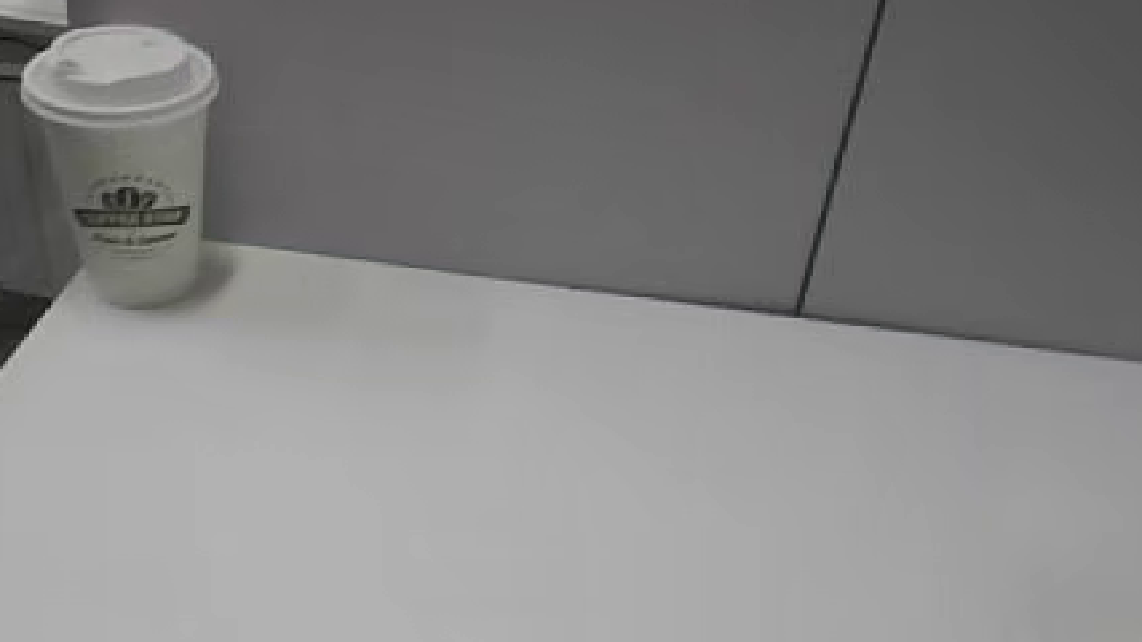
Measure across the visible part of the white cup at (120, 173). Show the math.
Physical size ≈ 13.4 cm
Endpoints: (120, 28), (120, 303)
Apparent size = 303 − 28 = 275 px
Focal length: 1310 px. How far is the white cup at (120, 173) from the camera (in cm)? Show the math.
Distance = focal length × physical size ÷ apparent size = 1310 × 13.4 ÷ 275 = 63.8 cm
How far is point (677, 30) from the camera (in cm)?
63.3
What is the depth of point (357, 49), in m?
0.658
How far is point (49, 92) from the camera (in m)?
0.603
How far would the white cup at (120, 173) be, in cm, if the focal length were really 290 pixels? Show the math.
Distance = focal length × physical size ÷ apparent size = 290 × 13.4 ÷ 275 = 14.1 cm
